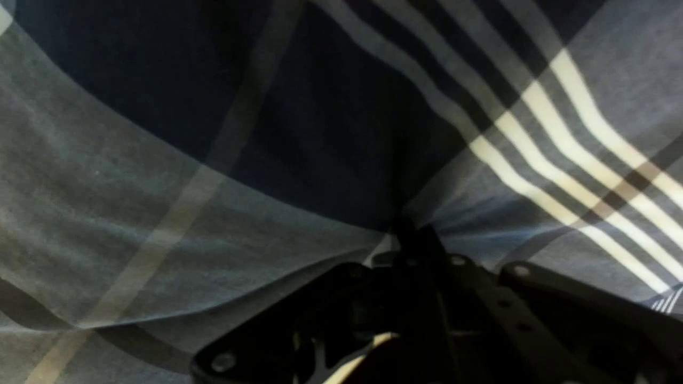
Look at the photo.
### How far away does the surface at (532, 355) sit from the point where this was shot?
Its depth is about 3.1 in.

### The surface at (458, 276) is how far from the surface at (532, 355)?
I'd say 1.6 in.

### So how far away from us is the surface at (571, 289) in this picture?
Looks like 4.4 in.

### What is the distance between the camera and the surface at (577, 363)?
Looks like 3.0 in.

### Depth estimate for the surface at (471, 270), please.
4.8 in, roughly.

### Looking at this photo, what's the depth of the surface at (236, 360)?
I'd say 3.4 in.

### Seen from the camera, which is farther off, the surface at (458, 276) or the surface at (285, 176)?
I'd go with the surface at (285, 176).

